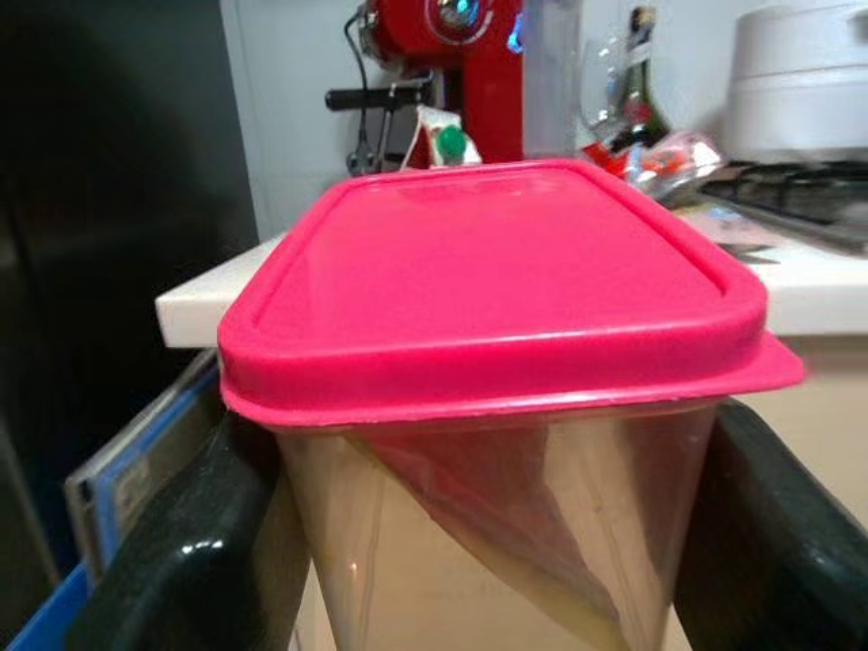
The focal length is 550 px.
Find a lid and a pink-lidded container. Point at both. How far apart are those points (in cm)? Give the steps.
Lid: at (517, 288), depth ≈ 6.8 cm
Pink-lidded container: at (486, 356), depth ≈ 5.6 cm
Gap in the image plane ≈ 0.9 cm
Depth gap = 6.8 - 5.6 = 1.2 cm
Distance = sqrt(gap in the image plane^2 + depth gap^2) = sqrt(0.9^2 + 1.2^2) = 1.5 cm
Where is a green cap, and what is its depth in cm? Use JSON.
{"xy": [450, 139], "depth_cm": 52.0}
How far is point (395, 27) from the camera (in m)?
0.634
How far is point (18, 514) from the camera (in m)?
0.433
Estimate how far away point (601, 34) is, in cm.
80.7
